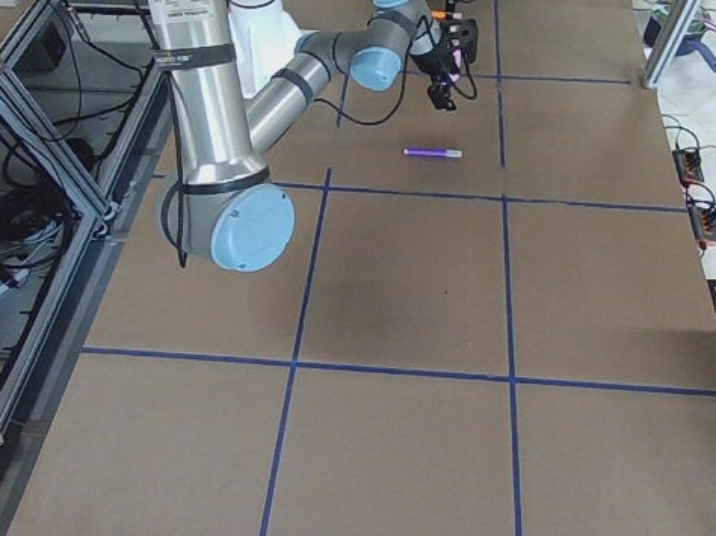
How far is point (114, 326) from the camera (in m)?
1.063
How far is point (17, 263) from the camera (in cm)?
195.0
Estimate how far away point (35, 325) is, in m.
1.847
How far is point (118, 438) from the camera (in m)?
0.952
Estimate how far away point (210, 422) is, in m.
0.963
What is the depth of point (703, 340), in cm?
105.4
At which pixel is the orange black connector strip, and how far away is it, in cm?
(704, 216), 128.9 cm
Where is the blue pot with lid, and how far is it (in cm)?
(692, 43), 160.3 cm
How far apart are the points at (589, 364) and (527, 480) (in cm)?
24.3
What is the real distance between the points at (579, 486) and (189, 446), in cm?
65.4
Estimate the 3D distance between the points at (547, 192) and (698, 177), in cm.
42.9
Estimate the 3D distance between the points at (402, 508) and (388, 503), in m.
0.023
